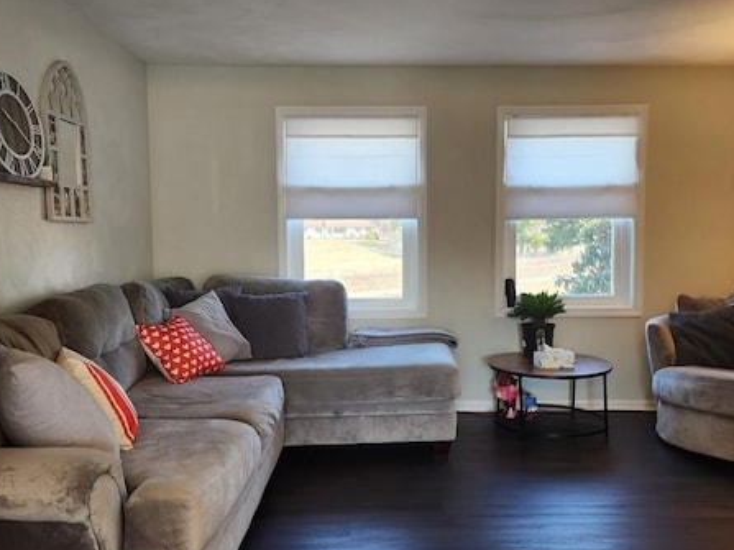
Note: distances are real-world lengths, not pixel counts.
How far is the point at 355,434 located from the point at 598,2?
2493mm

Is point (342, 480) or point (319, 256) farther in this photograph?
point (319, 256)

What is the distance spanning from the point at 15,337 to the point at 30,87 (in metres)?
1.25

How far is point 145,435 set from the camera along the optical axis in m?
2.29

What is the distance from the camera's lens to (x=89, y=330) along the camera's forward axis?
2.59 m

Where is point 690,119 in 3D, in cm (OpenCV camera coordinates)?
(220, -106, 414)

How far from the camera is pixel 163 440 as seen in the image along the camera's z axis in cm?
221

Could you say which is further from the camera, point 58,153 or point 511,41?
point 511,41

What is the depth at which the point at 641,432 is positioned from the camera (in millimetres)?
3735

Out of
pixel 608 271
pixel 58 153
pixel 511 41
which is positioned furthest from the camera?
pixel 608 271

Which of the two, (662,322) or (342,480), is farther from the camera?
(662,322)

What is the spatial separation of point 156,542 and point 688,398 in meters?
2.82

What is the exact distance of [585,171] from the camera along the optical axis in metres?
4.16

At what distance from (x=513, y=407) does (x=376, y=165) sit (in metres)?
1.84

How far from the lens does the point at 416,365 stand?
3.35 metres

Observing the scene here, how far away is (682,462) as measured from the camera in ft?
10.7

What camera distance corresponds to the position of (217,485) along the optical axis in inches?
75.8

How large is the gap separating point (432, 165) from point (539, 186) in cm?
74

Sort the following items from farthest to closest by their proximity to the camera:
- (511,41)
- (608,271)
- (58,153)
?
(608,271) > (511,41) > (58,153)

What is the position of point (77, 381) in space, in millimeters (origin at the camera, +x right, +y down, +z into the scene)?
(-974, 361, 2148)

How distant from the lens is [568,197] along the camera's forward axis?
4155 mm

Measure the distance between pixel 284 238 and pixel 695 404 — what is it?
8.86 ft

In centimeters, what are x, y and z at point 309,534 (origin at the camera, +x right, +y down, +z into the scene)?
(-23, 107, 256)
